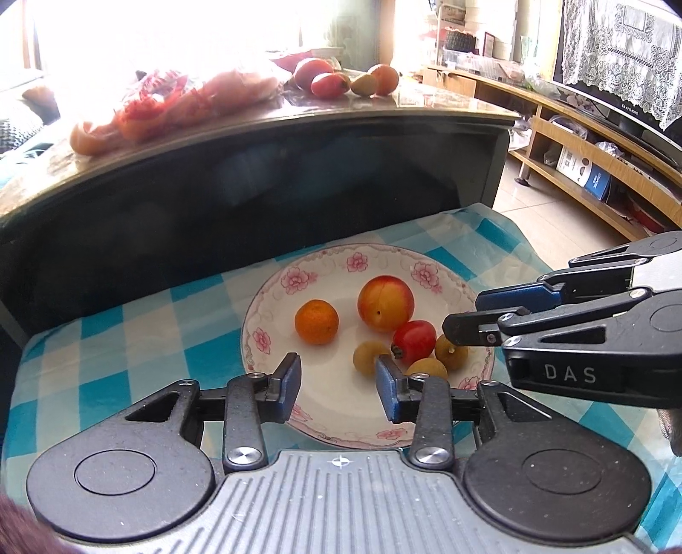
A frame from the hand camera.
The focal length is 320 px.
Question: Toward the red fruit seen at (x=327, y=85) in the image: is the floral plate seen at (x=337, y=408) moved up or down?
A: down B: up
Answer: B

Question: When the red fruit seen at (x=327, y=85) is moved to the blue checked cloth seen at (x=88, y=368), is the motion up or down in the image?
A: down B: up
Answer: A

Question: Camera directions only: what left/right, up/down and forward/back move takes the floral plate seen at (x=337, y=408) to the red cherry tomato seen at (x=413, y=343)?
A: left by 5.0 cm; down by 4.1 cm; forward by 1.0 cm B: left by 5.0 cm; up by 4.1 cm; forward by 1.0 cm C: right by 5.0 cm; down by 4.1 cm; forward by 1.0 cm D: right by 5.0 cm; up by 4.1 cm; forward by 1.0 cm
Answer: D

